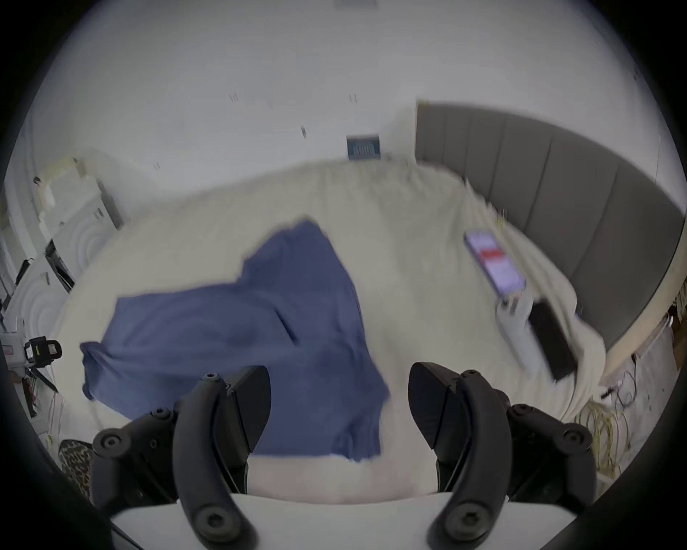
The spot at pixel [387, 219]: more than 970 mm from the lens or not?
No.

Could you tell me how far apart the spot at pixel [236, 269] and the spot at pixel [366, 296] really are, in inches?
Roughly 11 in.

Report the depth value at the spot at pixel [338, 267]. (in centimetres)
Roughly 37 cm.

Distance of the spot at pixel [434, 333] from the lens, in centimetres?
Roughly 28 cm.

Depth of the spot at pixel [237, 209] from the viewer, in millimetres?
Roughly 623 mm.

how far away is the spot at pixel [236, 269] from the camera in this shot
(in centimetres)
Roughly 40 cm.

